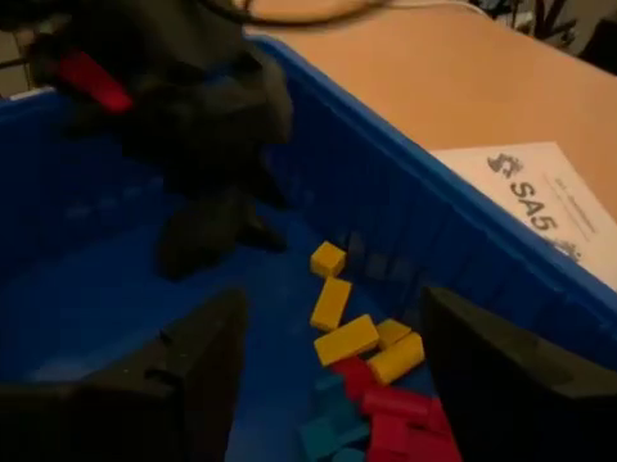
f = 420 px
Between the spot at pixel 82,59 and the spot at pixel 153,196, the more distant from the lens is the spot at pixel 153,196.
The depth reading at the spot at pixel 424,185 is 34.2 centimetres.
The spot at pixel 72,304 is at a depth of 45.9 centimetres.
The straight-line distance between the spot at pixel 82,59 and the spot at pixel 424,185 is 25.5 centimetres.
